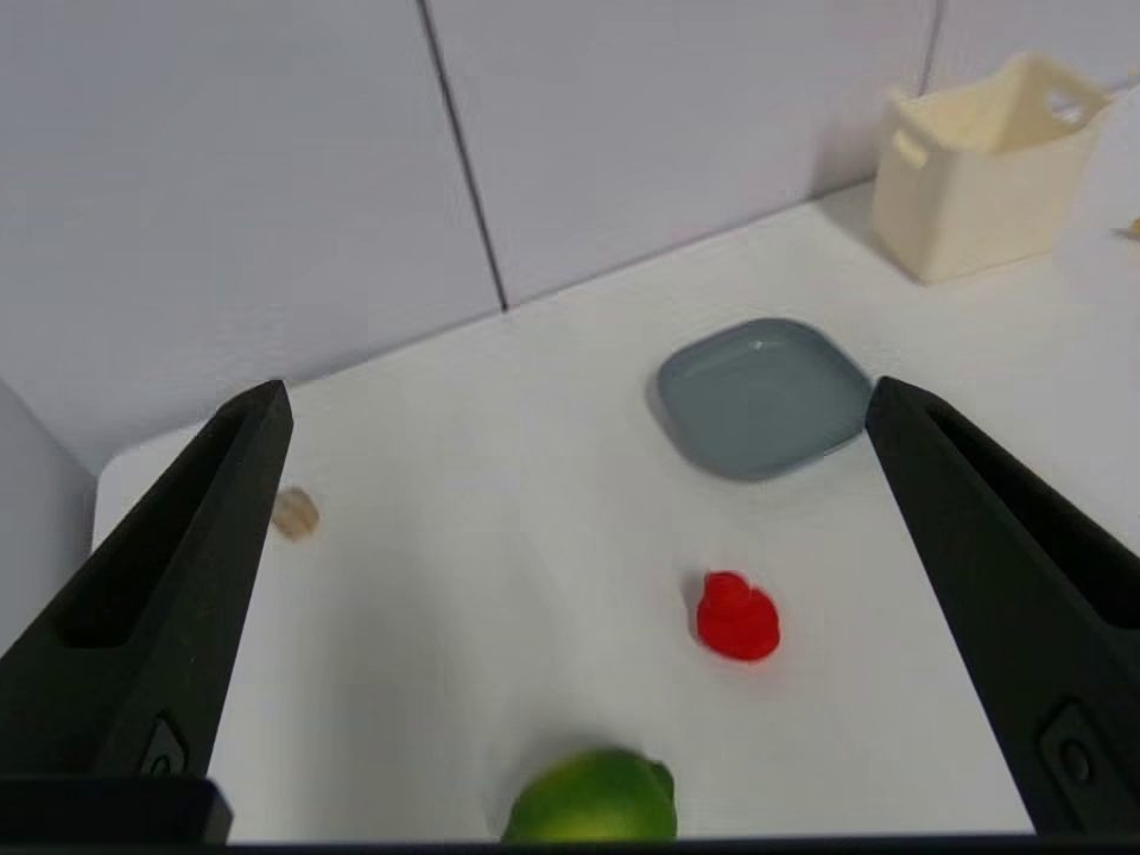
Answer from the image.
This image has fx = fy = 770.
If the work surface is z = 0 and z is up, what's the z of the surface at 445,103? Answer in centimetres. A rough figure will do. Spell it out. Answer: nineteen centimetres
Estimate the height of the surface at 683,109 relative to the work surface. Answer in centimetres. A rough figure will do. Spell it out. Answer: twelve centimetres
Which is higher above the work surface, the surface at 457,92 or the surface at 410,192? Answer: the surface at 457,92
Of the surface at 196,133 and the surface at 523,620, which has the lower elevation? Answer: the surface at 523,620
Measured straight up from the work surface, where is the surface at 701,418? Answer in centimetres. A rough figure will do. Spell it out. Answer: zero centimetres
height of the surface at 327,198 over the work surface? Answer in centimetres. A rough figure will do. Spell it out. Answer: fifteen centimetres
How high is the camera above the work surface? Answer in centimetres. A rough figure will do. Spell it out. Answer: forty-three centimetres
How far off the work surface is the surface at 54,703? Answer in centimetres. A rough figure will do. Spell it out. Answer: thirty-seven centimetres
